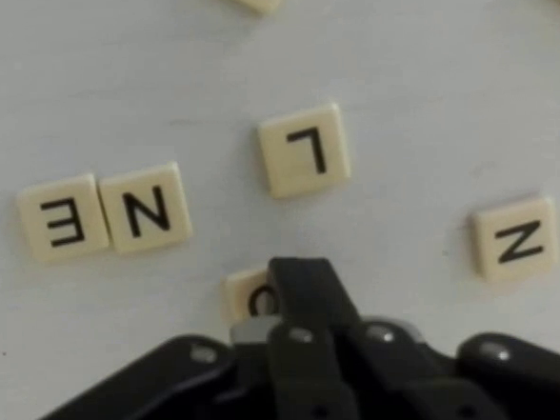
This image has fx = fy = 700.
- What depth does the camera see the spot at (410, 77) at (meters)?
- 0.165 m, roughly.
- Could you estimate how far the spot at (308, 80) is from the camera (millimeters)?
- That's 161 mm.
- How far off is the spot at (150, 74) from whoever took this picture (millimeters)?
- 153 mm or so.
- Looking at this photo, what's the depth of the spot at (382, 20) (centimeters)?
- Around 15.9 cm.
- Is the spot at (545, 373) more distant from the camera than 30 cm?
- no
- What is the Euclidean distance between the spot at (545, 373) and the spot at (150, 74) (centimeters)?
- About 9.6 cm apart.
